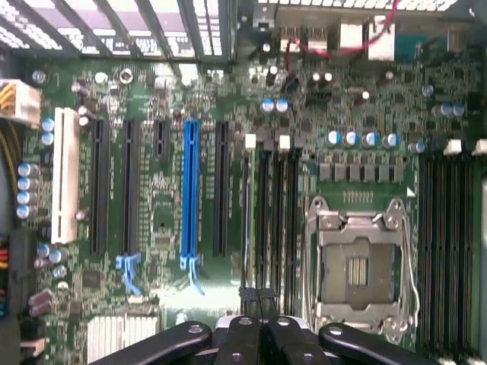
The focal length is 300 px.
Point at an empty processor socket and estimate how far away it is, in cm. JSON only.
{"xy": [358, 266], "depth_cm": 20.6}
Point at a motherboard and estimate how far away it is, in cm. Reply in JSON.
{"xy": [168, 198], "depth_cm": 20.5}
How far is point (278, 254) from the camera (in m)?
0.205
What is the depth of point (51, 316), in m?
0.200
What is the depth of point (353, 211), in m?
0.209
